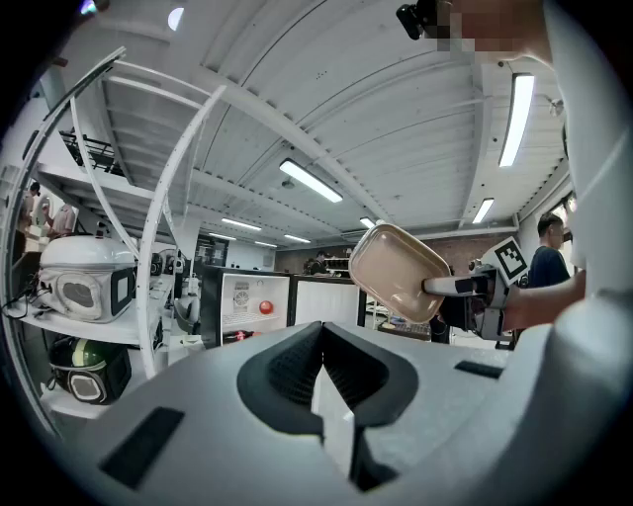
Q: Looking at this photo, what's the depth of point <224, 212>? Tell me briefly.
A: It's roughly 4.08 meters from the lens.
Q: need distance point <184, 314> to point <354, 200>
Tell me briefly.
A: I'd say 3.46 meters.
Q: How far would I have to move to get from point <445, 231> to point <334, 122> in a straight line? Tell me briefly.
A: approx 4.39 meters
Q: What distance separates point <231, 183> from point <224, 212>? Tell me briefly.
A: Around 1.85 meters, point to point.
